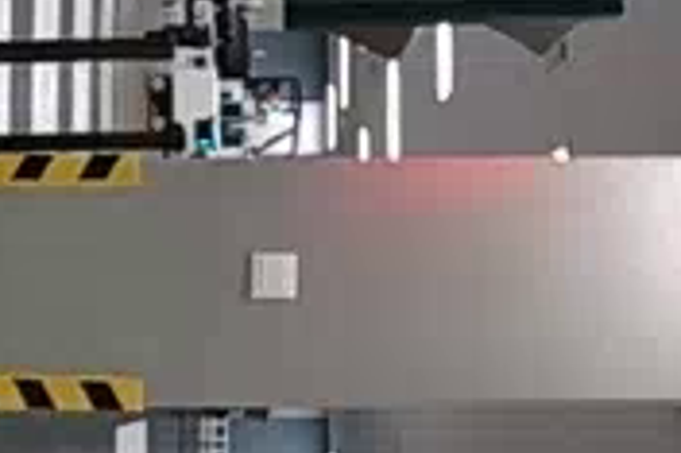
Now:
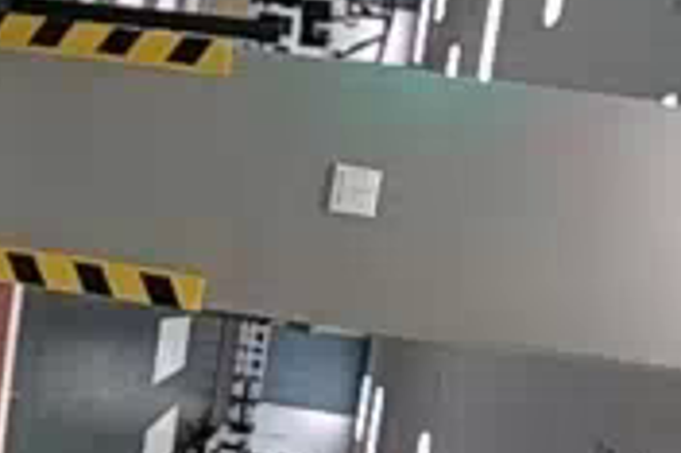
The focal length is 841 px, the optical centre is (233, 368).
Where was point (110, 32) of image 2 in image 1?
[22, 160]
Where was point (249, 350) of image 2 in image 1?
[211, 445]
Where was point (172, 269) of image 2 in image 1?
[110, 373]
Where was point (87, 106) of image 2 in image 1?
[8, 231]
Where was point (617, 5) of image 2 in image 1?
[498, 75]
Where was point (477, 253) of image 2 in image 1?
[398, 318]
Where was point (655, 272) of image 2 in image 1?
[565, 312]
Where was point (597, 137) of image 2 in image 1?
[489, 196]
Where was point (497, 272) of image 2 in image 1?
[419, 333]
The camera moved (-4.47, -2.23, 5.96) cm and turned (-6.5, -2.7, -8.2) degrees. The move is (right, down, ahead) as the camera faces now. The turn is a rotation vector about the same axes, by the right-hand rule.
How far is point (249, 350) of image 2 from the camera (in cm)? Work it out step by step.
In image 1: (211, 445)
Lens distortion: small
With the camera's turn undone = (211, 445) rotated by (6.5, 2.7, 8.2) degrees = (247, 349)
Parallax in x = 247 − 249 = -2 px, too small to triangulate
Depth ≈ 1433.3 cm
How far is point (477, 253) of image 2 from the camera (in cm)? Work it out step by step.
In image 1: (398, 318)
Lens distortion: small
With the camera's turn undone = (398, 318) rotated by (6.5, 2.7, 8.2) degrees = (454, 248)
Parallax in x = 454 − 477 = -23 px
Pixels from centre = 454 − 233 = 221 px
Depth = (focal length × move right − pixels from centre × move ahead) ÷ parallax = (841 × (-4.47) − 221 × 5.96) ÷ (-23) = (-3759.27 − 1317.16) ÷ (-23) = -5076.43 ÷ (-23) = 220.7 cm
